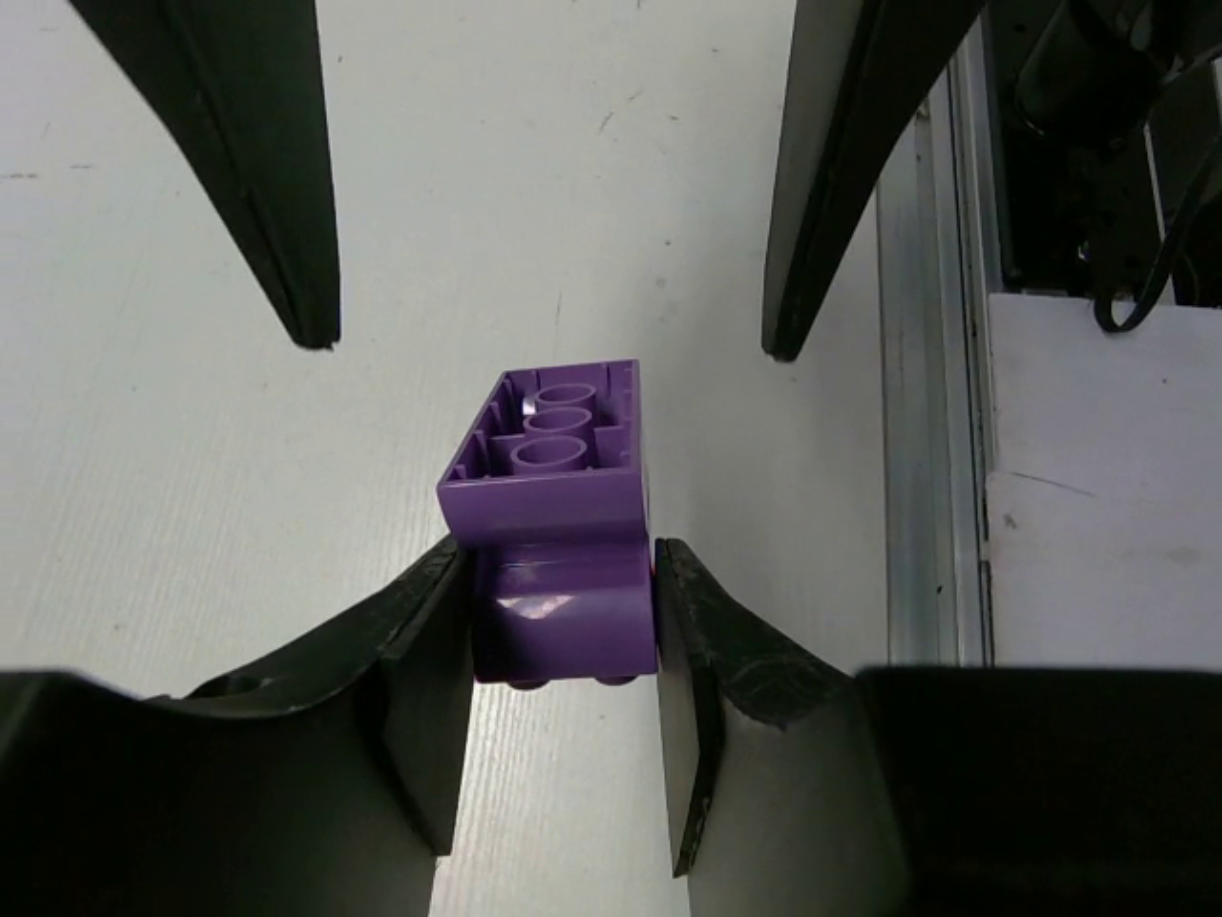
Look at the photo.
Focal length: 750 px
narrower than 6.3 centimetres, the purple lego located at (541, 491)? Write 1 for yes and 0 for no.
Answer: 1
